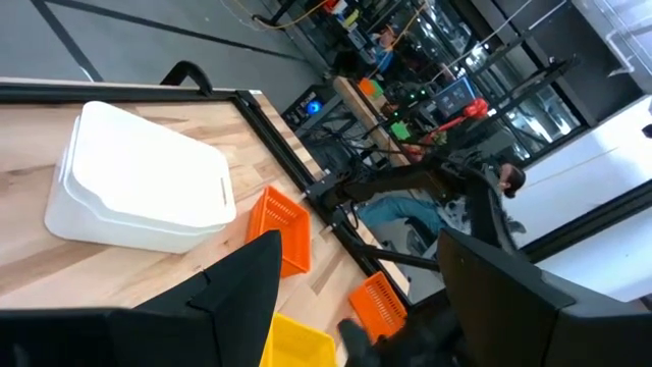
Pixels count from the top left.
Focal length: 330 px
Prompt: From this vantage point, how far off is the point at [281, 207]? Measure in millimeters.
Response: Roughly 651 mm.

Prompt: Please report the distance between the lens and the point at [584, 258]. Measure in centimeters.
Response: 454.2 cm.

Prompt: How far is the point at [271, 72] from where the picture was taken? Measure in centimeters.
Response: About 354.5 cm from the camera.

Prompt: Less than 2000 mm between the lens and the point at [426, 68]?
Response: no

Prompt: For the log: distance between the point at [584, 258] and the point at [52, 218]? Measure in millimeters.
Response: Approximately 5767 mm.

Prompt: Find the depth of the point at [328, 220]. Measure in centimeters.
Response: About 85.6 cm from the camera.

